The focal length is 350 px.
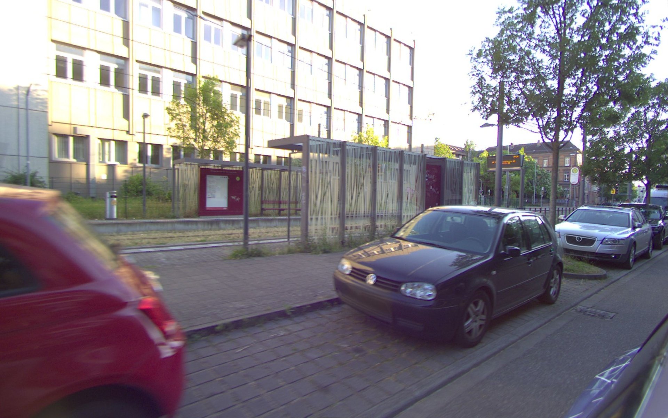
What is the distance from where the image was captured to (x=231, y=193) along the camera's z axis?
59.7 ft

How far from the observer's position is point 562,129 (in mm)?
7789

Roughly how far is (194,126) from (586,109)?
55.6 ft

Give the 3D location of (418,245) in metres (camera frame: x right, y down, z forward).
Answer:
(1.08, 0.48, 4.21)

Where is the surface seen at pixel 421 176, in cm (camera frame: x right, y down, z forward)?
(303, -91, 1136)

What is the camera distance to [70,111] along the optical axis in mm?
21072

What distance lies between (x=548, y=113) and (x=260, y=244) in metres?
7.89

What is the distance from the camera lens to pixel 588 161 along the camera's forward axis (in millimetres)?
17899

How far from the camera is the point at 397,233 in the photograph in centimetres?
505

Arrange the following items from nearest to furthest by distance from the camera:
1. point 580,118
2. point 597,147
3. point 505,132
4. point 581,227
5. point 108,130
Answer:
1. point 580,118
2. point 581,227
3. point 505,132
4. point 597,147
5. point 108,130

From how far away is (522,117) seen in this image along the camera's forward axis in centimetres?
804

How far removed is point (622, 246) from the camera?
8128mm

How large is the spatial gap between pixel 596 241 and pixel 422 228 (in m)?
6.27

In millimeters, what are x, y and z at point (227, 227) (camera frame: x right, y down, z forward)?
(-4638, 984, 15724)

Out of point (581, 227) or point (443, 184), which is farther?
point (443, 184)

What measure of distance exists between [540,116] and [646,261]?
5.45 m

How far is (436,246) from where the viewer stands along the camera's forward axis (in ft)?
13.8

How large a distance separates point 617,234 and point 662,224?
6.47m

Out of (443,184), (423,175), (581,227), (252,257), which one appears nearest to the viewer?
(252,257)

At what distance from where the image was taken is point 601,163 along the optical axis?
16.1 meters

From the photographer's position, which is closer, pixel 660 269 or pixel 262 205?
pixel 660 269

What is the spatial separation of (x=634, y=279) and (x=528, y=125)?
12.3 ft
